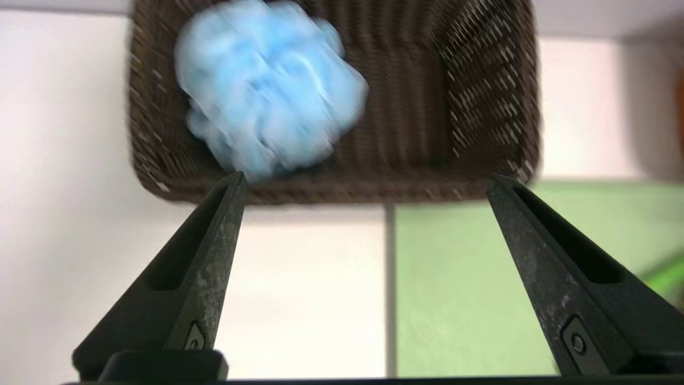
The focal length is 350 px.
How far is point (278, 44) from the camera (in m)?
0.235
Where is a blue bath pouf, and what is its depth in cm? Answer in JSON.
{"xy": [267, 85], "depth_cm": 23.2}
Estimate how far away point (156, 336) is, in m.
0.066
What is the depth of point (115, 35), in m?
0.353
